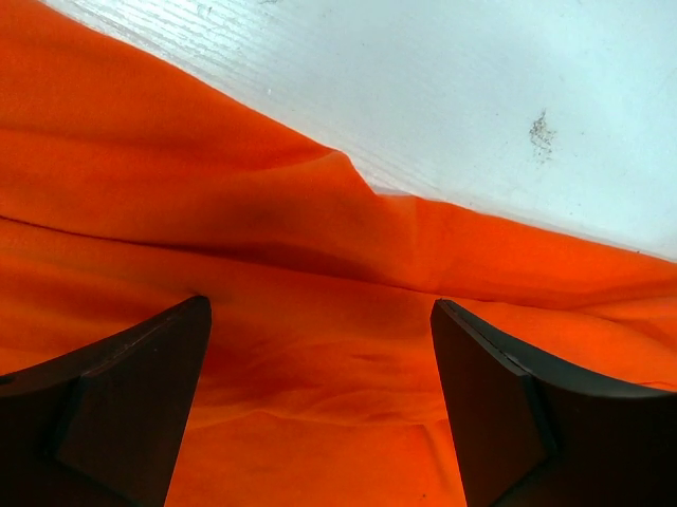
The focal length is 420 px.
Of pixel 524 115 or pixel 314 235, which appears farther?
pixel 524 115

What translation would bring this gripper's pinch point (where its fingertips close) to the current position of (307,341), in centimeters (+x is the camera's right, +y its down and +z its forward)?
(-0.5, 1.6, 1.9)

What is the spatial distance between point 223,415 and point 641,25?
0.264m

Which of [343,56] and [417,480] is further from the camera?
[417,480]

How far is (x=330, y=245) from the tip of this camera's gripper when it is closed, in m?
0.026

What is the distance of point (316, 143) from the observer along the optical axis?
15.7cm

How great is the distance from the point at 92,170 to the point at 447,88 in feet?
0.452

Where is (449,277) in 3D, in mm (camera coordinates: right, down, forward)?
(53, 8, 190)

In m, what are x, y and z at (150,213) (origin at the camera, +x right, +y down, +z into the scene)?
(-0.062, -0.016, 0.138)

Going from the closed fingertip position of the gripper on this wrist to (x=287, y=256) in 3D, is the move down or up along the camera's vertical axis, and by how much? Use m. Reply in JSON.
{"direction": "up", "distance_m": 0.019}

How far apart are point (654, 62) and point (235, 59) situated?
8.18 inches

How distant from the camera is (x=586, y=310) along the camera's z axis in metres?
0.220

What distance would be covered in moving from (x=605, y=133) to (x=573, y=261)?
0.220 feet

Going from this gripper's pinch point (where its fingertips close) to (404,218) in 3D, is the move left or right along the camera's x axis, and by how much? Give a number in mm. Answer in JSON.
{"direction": "right", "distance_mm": 35}

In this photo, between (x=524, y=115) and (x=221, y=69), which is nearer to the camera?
(x=221, y=69)

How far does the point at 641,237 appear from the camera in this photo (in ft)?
0.793

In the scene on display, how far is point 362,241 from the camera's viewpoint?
0.541 feet

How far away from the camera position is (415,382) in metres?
0.195

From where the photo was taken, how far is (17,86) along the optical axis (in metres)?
0.118

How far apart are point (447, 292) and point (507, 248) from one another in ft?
0.117

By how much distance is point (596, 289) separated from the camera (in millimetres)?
218

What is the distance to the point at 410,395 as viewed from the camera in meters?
0.197

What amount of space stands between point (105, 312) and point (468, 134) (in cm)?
16.1

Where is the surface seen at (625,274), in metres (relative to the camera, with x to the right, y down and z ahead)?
(0.159, 0.008, 0.223)

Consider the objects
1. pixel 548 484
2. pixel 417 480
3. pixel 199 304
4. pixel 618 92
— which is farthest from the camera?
pixel 417 480

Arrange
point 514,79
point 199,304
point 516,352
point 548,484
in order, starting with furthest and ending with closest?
point 514,79 → point 199,304 → point 516,352 → point 548,484

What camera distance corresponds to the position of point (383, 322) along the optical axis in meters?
0.177
